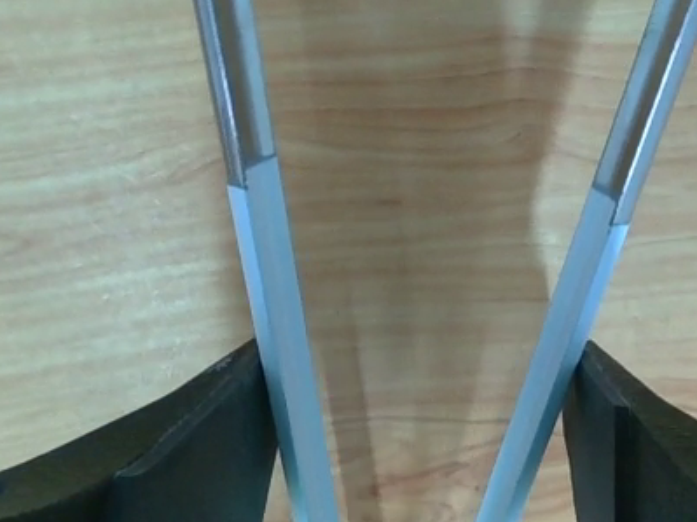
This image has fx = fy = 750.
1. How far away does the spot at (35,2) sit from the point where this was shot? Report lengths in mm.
138 mm
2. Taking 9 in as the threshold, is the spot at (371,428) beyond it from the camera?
no
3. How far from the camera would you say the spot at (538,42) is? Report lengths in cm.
14.0 cm
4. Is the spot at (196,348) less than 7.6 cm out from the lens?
no
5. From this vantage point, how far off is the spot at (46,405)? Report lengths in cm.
16.7 cm
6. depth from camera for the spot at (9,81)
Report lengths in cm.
14.3 cm
